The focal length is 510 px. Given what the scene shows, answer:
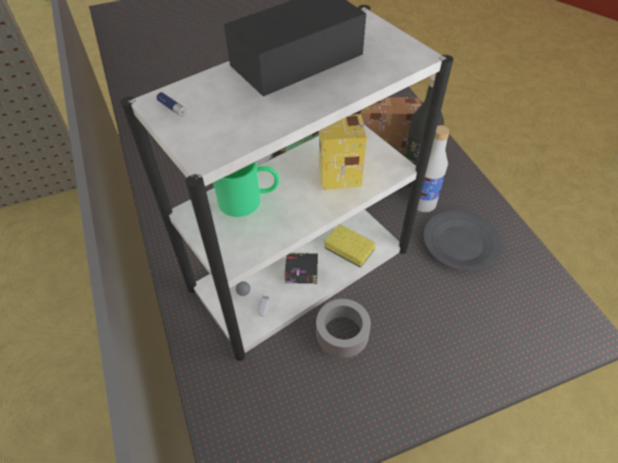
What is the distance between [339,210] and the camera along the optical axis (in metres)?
0.904

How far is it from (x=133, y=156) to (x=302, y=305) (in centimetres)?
66.0

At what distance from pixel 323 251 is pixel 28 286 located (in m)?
1.531

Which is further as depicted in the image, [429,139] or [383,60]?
[429,139]

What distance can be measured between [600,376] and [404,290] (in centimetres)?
119.1

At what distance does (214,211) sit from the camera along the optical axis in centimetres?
90.4

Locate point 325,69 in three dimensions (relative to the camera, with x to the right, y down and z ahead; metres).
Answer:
(0.024, -0.243, 0.759)

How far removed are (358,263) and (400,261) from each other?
0.355 feet

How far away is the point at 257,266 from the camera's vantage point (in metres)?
0.835

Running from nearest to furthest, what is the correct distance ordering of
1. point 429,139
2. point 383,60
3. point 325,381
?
point 383,60 → point 429,139 → point 325,381

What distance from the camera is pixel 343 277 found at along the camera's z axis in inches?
43.29

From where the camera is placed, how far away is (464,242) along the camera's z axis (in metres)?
1.176

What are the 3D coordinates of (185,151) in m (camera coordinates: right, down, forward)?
(-0.159, -0.103, 0.653)

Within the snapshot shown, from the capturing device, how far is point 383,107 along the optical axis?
1233mm

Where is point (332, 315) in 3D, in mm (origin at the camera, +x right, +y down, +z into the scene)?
(48, 173, 1042)

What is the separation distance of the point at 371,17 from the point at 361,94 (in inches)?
8.40

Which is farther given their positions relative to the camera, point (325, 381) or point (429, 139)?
point (325, 381)

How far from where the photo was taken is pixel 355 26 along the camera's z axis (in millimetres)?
738

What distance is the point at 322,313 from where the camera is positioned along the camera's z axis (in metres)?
1.010

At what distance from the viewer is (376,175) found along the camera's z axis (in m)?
0.958

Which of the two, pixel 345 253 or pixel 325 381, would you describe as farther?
pixel 345 253

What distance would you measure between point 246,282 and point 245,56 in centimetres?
50.1

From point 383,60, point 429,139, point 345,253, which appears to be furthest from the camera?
point 345,253
